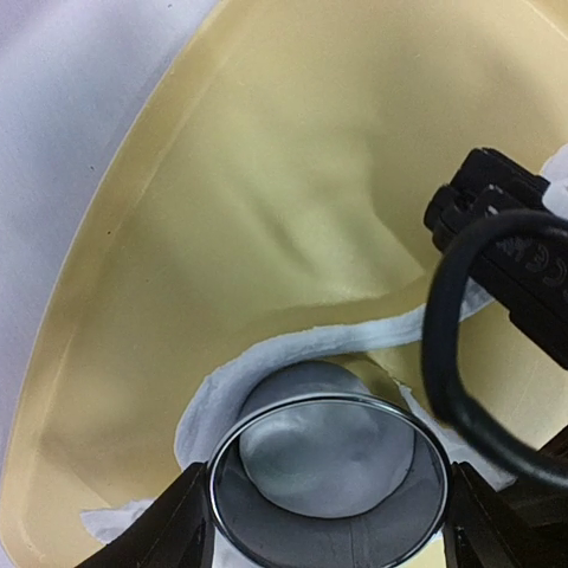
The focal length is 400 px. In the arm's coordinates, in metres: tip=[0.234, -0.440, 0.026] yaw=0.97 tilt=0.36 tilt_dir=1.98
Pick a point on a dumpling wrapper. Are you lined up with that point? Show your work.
Dumpling wrapper: at (320, 457)
Going straight down, the gripper lands at: (326, 453)
Gap right in the picture: about -0.001 m
Gap up in the picture: about -0.002 m
Picture right, in the arm's axes = (cos(yaw), sin(yaw)) = (cos(0.97), sin(0.97)) = (0.565, 0.825)
Picture up, in the arm's axes = (-sin(yaw), cos(yaw)) = (-0.825, 0.565)
Move = gap right * picture right + gap up * picture up = -0.001 * (0.565, 0.825) + (-0.002) * (-0.825, 0.565) = (0.001, -0.002) m
Target = tip + move = (0.234, -0.440) + (0.001, -0.002) = (0.235, -0.442) m
Length of the move = sqrt(0.001^2 + (-0.002)^2) = 0.002 m
Lined up (within 0.02 m)? 0.002 < 0.02, so yes
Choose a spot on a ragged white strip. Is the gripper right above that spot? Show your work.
Ragged white strip: at (320, 337)
Going straight down, the gripper lands at: (326, 453)
Gap right in the picture: about 0.001 m
Gap up in the picture: about 0.031 m
Picture right, in the arm's axes = (cos(yaw), sin(yaw)) = (cos(0.97), sin(0.97)) = (0.565, 0.825)
Picture up, in the arm's axes = (-sin(yaw), cos(yaw)) = (-0.825, 0.565)
Move = gap right * picture right + gap up * picture up = 0.001 * (0.565, 0.825) + 0.031 * (-0.825, 0.565) = (-0.025, 0.018) m
Target = tip + move = (0.234, -0.440) + (-0.025, 0.018) = (0.209, -0.422) m
Length of the move = sqrt((-0.025)^2 + 0.018^2) = 0.031 m
Lined up (within 0.02 m)? 0.031 >= 0.02, so no
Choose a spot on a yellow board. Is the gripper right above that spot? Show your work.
Yellow board: at (263, 178)
Going straight down, the gripper lands at: (326, 453)
Gap right in the picture: about -0.014 m
Gap up in the picture: about 0.077 m
Picture right, in the arm's axes = (cos(yaw), sin(yaw)) = (cos(0.97), sin(0.97)) = (0.565, 0.825)
Picture up, in the arm's axes = (-sin(yaw), cos(yaw)) = (-0.825, 0.565)
Move = gap right * picture right + gap up * picture up = -0.014 * (0.565, 0.825) + 0.077 * (-0.825, 0.565) = (-0.071, 0.032) m
Target = tip + move = (0.234, -0.440) + (-0.071, 0.032) = (0.163, -0.408) m
Length of the move = sqrt((-0.071)^2 + 0.032^2) = 0.078 m
Lined up (within 0.02 m)? 0.078 >= 0.02, so no
